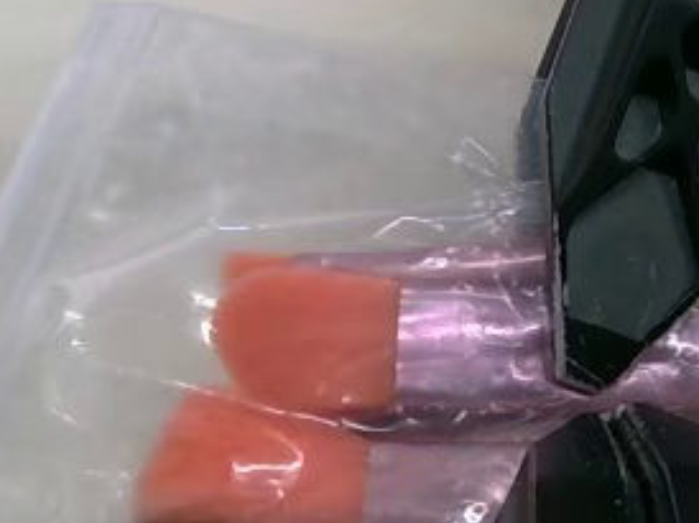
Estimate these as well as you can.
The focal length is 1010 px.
Query: Find out if the spot at (95,294) is farther than 9 cm from the camera
Reply YES or NO.
Result: YES
Query: Let me know the depth of the spot at (378,498). I need it in centimetres. Digits only.
Result: 9.9
Query: What is the distance between the camera and the spot at (360,447), in centimetres? Digits only.
Result: 10.3
